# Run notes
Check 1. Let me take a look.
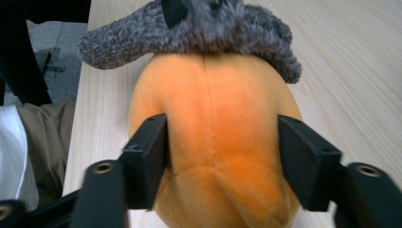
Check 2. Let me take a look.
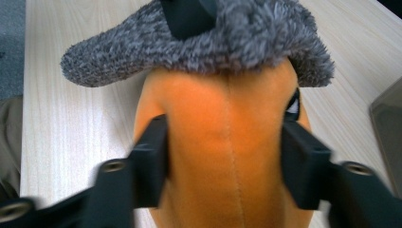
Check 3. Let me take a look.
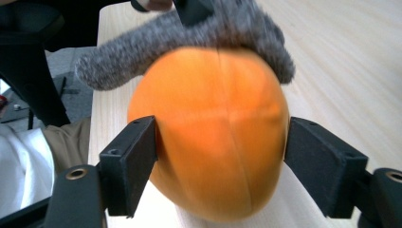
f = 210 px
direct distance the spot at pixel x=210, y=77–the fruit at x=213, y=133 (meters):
0.031
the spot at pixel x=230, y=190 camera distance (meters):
0.107
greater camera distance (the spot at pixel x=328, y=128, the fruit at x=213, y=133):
spot at pixel x=328, y=128
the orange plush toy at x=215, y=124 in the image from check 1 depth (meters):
0.080
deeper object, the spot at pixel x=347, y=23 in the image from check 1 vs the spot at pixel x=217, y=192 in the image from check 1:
spot at pixel x=347, y=23 in the image from check 1
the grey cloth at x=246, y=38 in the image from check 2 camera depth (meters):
0.070
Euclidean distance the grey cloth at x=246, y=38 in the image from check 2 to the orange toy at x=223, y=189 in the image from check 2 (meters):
0.055
